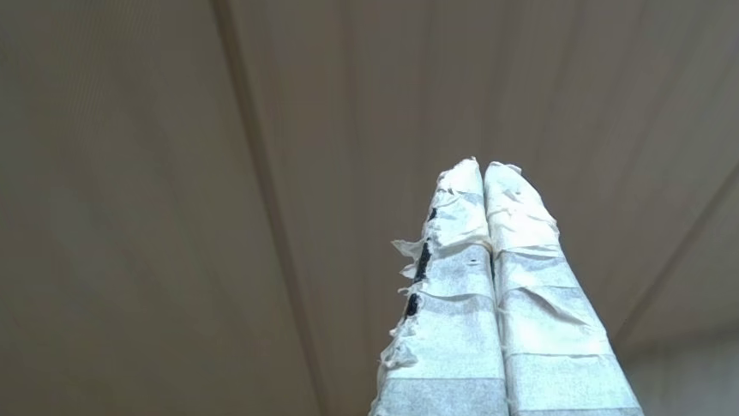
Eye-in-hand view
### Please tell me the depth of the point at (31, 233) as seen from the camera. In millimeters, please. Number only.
376

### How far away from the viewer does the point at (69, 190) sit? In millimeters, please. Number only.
353

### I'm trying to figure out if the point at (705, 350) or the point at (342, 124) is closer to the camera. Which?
point at (342, 124)

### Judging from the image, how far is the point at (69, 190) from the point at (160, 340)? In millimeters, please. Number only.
211

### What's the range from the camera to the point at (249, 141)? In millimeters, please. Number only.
350

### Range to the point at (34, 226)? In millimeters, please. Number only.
371

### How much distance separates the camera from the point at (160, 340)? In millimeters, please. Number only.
520

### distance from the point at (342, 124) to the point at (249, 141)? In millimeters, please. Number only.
57

